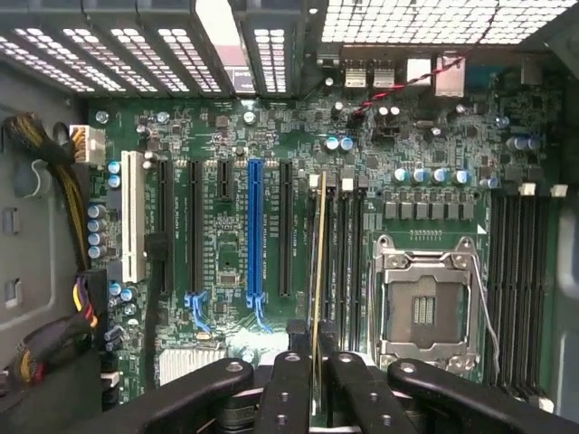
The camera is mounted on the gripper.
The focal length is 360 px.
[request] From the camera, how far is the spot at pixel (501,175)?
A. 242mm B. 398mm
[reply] A
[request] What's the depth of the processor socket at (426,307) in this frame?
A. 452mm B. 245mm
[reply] B
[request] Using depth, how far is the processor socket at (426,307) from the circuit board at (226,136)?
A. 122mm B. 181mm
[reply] B
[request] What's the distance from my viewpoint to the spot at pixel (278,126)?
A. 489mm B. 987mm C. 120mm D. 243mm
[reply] D
